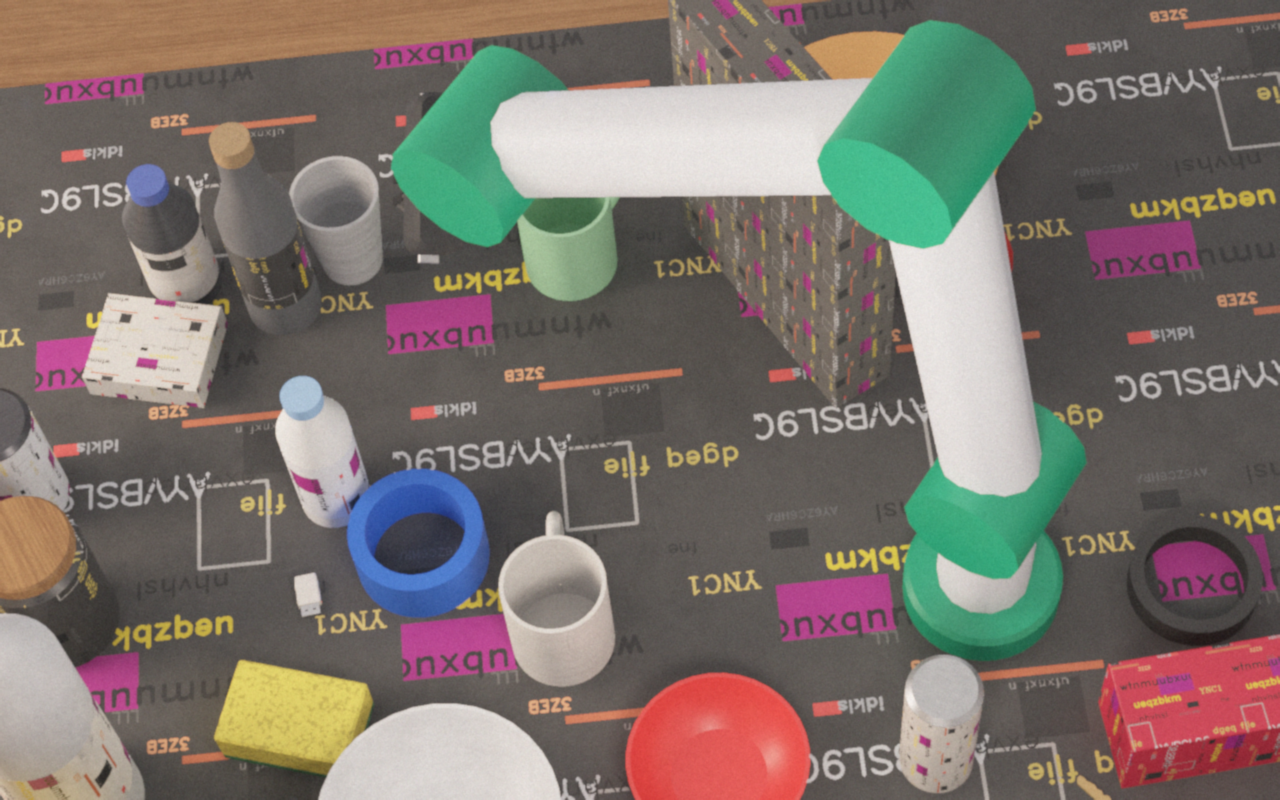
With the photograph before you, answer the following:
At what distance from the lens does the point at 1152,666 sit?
1.80 m

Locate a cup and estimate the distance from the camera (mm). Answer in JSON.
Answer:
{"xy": [340, 217], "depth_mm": 2075}

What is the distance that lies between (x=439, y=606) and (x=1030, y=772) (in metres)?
0.45

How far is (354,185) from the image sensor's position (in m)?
2.04

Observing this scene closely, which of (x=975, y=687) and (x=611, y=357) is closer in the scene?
(x=975, y=687)

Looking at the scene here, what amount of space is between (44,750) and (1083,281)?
889 mm

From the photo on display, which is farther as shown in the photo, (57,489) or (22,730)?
(57,489)

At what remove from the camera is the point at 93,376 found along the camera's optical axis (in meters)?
2.01

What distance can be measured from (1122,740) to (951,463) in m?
0.26

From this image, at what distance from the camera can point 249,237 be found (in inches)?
76.10

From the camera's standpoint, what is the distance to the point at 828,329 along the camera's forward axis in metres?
1.91

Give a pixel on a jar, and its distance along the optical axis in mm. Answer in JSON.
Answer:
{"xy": [55, 577], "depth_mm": 1811}

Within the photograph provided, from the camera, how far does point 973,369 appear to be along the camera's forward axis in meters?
1.59

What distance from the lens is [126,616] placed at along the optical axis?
194.1 cm

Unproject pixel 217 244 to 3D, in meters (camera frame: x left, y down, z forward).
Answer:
(0.348, -0.128, 2.103)

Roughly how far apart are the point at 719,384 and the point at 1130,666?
16.02 inches

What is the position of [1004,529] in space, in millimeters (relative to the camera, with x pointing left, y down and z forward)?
(-244, 87, 1706)

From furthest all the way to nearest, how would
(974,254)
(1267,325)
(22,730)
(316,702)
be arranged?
(1267,325)
(316,702)
(22,730)
(974,254)

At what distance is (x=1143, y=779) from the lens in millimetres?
1820
